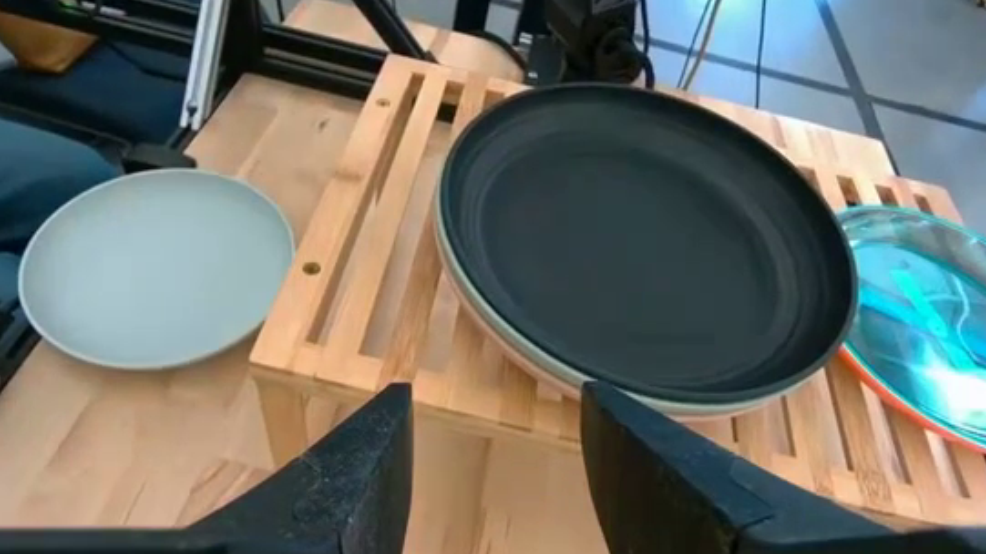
Estimate the left/right move needed to align the gripper with the pale mint plate at (157, 268). Answer in a sentence.
To be in line with the pale mint plate at (157, 268), the fingertips should slide 24.1 centimeters left.
Estimate the left/right move needed to align the gripper with the translucent blue plate at (937, 318). Answer in a sentence.
To be in line with the translucent blue plate at (937, 318), the fingertips should slide 25.7 centimeters right.
Estimate the left/right move needed to align the gripper with the dark plate at (644, 245). Answer in a sentence.
To be in line with the dark plate at (644, 245), the fingertips should slide 8.7 centimeters right.
In this picture, how far from the camera is the dark plate at (644, 245)? Answer in a sentence.
Seen from the camera, the dark plate at (644, 245) lies at a depth of 29.1 centimeters.
What's the forward offset of the translucent blue plate at (937, 318) from the fingertips along the tool axis? Answer in a sentence.
Along the tool axis, the translucent blue plate at (937, 318) sits beyond the tool tip by 20.0 centimeters.
